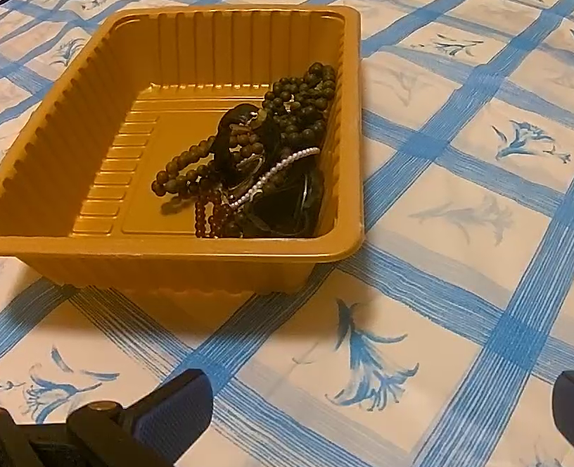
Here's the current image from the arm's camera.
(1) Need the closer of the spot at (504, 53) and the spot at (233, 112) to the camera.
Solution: spot at (233, 112)
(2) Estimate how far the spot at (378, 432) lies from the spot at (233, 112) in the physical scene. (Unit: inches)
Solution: 7.5
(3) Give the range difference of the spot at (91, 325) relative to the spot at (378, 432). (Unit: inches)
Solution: 2.1
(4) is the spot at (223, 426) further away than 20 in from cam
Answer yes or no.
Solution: No
